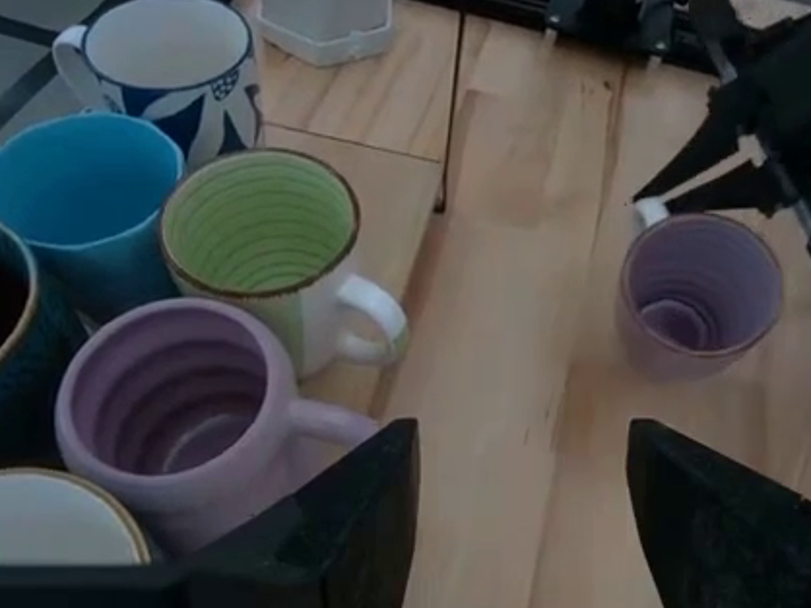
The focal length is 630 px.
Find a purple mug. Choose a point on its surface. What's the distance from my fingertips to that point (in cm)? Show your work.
Where the fingertips would meet: pixel (533, 454), depth: about 11.0 cm
Purple mug: pixel (697, 309), depth: about 40.3 cm
Forward = object depth - fingertip depth = 40.3 - 11.0 = 29.3 cm
Right of the fingertips: about 13.2 cm
Down from the fingertips: about -4.1 cm
Distance = sqrt(forward^2 + right^2 + down^2) = sqrt(29.3^2 + 13.2^2 + (-4.1)^2) = 32.4 cm
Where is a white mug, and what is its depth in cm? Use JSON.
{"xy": [8, 515], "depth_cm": 19.1}
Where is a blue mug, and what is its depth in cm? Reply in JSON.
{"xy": [76, 181], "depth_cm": 31.9}
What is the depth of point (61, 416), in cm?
21.8
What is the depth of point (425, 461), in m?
0.388
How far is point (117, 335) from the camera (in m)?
0.242
